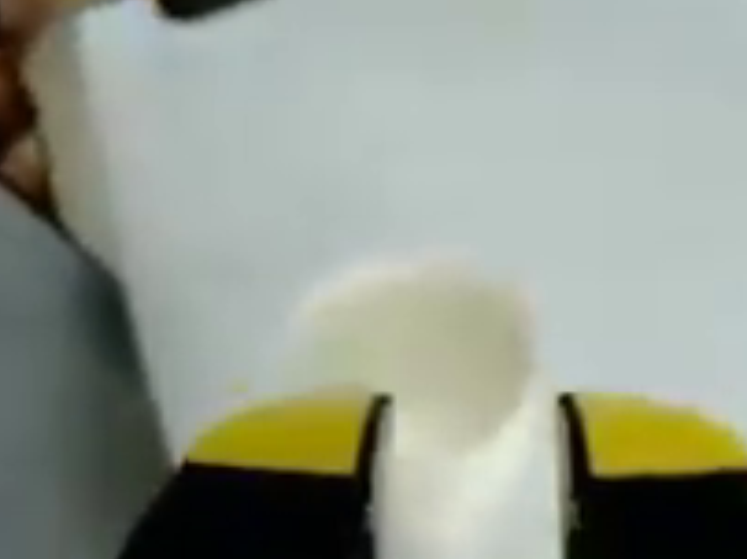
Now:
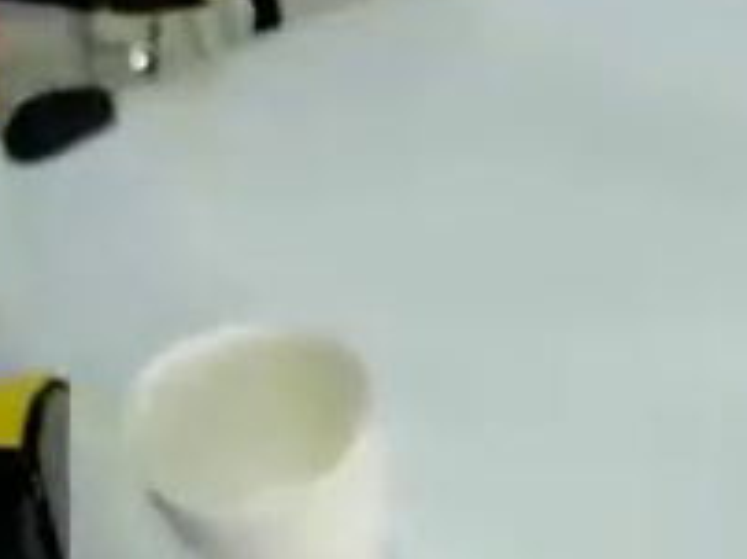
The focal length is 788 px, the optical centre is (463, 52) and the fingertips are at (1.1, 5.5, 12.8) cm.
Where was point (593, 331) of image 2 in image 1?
[739, 291]
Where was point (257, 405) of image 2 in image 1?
[425, 340]
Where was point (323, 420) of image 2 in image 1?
[494, 368]
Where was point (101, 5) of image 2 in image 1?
out of view
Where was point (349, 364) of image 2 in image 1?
[522, 311]
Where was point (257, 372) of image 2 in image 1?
[434, 306]
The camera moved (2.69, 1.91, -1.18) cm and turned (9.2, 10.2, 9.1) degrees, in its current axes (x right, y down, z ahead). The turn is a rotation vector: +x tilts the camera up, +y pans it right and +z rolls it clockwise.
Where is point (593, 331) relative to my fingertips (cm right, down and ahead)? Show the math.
Match in image 1: (739, 291)
Lens distortion: large, but it mostly cancels out here
With the camera's turn undone = (739, 291) rotated by (-9.2, -10.2, -9.1) degrees = (645, 384)
Shift in y = 384 - 331 = 53 px
Pixels from centre = 384 - 52 = 332 px
Depth = (focal length · move down - pixels from centre · move ahead) / shift = (788 · 1.91 - 332 · (-1.18)) / 53 = (1505.08 - (-391.76)) / 53 = 1896.84 / 53 = 35.8 cm
Right of the camera ≈ 6.2 cm
Down from the camera ≈ 13.4 cm
Offset = (right, down, depth) - fingertips = (6.2, 13.4, 35.8) - (1.1, 5.5, 12.8) = (5.1, 7.9, 23.0) cm
Would the fingertips close on that exact spot? no
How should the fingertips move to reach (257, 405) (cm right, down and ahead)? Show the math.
Match in image 1: (425, 340)
Lens distortion: too large to triangulate
Estimated depth ≈ 21.9 cm
Right of the camera ≈ -6.4 cm
Down from the camera ≈ 10.9 cm
Offset = (right, down, depth) - fingertips = (-6.4, 10.9, 21.9) - (1.1, 5.5, 12.8) = (-7.5, 5.4, 9.1) cm
Would the fingertips close on that exact spot? no
